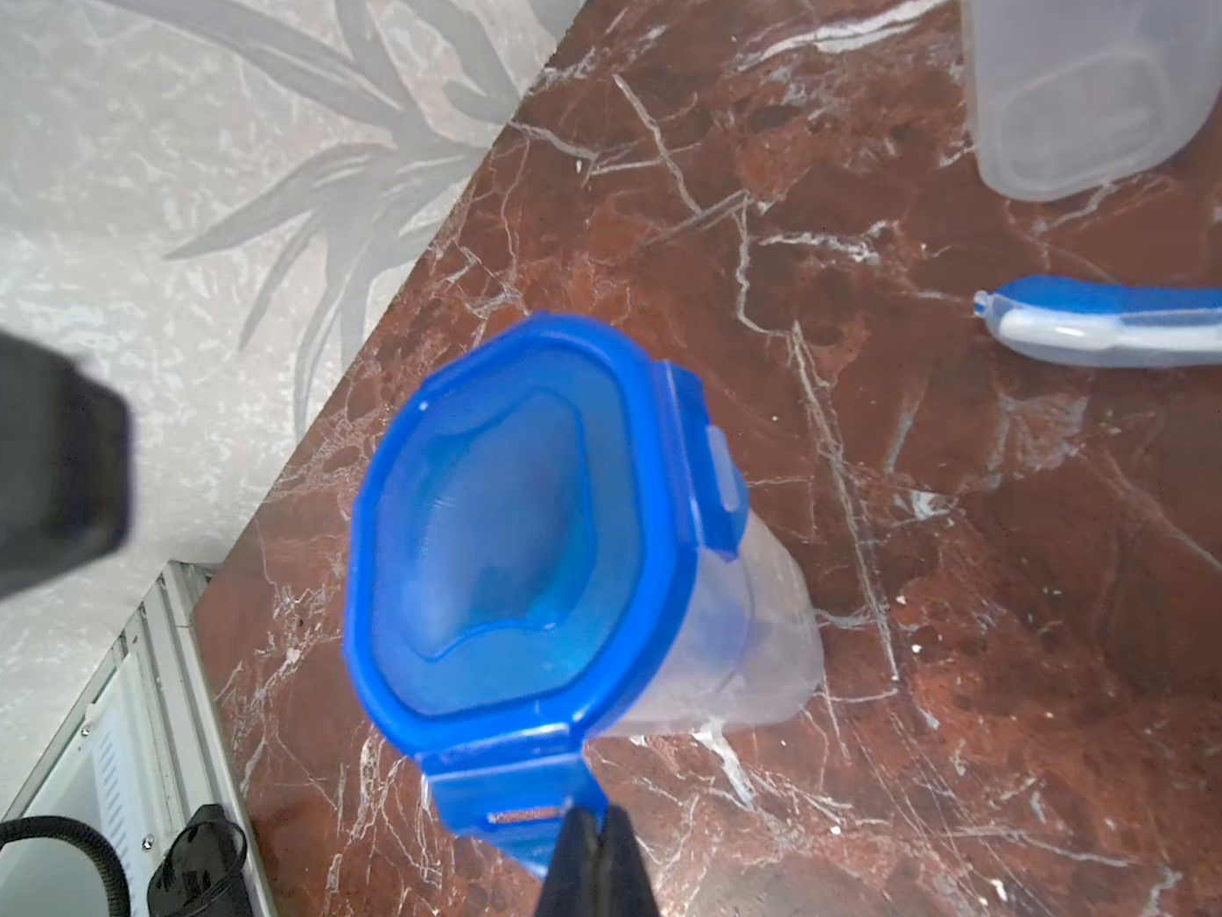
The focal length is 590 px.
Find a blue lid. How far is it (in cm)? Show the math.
Pixel: (537, 509)
Edges: (420, 762), (636, 347)
Size in pixels = √((636 − 420)² + (762 − 347)²) = 468 px
True size ≈ 8.0 cm
Depth = focal length × true size ÷ size in pixels = 590 × 8.0 ÷ 468 = 10.1 cm
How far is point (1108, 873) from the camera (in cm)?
15.9
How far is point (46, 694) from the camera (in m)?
0.495
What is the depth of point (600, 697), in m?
0.092
